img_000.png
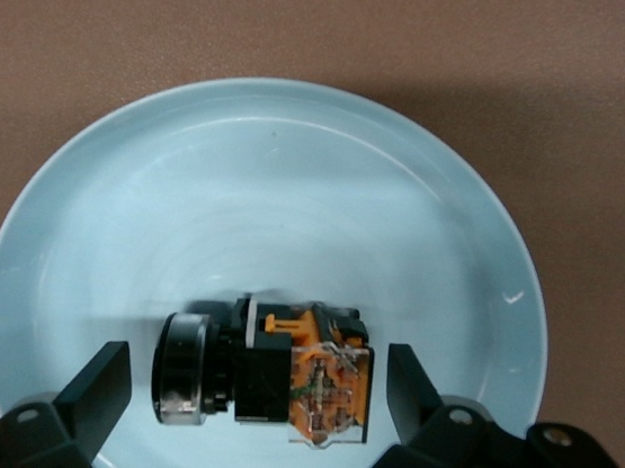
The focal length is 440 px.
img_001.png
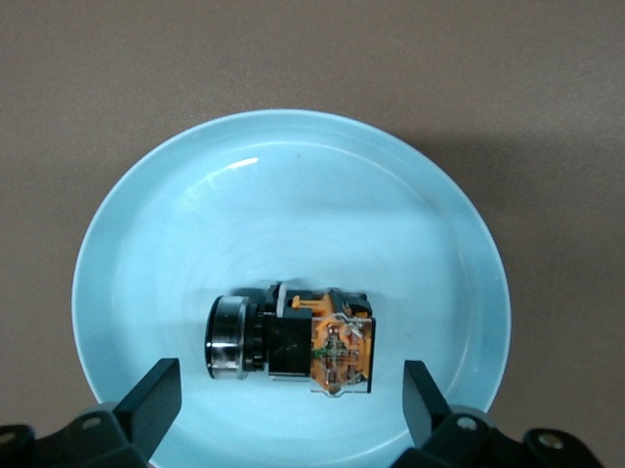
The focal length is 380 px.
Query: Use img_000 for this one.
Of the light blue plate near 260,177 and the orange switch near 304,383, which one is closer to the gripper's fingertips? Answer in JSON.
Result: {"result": "orange switch"}
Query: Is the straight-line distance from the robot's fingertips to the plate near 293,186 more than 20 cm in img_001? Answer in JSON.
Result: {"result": false}
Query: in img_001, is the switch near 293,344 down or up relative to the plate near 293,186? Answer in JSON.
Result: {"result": "down"}
